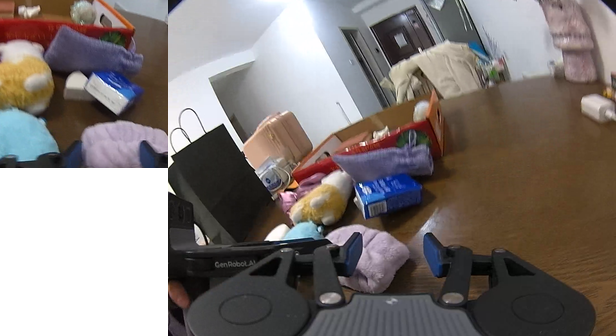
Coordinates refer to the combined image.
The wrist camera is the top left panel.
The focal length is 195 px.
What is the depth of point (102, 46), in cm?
24.2
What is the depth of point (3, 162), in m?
0.084
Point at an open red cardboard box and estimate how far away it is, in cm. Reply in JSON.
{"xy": [29, 30], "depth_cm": 24.5}
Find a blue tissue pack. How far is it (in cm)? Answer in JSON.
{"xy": [112, 90], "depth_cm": 21.0}
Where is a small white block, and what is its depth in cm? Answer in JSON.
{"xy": [75, 87], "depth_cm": 23.4}
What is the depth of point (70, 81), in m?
0.237
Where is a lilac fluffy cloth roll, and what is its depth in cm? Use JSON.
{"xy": [122, 152], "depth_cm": 14.1}
